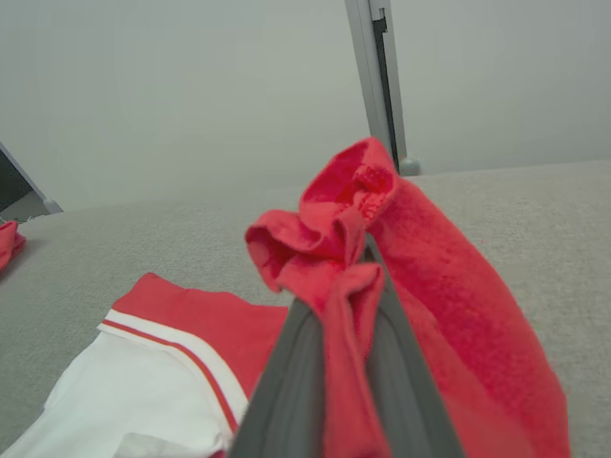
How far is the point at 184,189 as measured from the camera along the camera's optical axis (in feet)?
2.774

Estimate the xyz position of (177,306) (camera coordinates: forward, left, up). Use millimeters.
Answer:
(251, 91, -55)

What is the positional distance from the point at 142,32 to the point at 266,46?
0.788ft

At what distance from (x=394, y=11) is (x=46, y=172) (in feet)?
3.243

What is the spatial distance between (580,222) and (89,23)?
0.837 meters

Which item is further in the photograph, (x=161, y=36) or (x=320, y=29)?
(x=161, y=36)

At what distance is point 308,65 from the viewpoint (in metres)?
0.567

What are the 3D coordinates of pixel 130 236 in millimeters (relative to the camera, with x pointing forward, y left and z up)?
(404, 198, -8)

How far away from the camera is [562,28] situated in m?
0.409

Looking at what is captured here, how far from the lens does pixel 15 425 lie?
0.748ft

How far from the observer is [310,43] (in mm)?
544

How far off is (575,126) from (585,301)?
466 mm

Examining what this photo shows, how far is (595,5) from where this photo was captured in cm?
37.9

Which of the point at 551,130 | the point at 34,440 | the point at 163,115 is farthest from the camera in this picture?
the point at 163,115

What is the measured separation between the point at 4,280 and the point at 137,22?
48.1cm

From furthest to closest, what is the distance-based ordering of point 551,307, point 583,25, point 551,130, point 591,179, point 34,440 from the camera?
point 551,130 > point 583,25 > point 591,179 > point 34,440 > point 551,307

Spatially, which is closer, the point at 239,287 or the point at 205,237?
the point at 239,287

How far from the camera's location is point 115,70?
0.696 metres

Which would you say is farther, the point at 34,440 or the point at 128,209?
the point at 128,209

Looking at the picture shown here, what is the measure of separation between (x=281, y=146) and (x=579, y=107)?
0.533 meters

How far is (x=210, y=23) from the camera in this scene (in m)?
0.576

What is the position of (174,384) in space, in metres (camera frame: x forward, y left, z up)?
(0.200, 0.074, -0.089)

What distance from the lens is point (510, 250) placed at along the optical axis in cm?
21.6
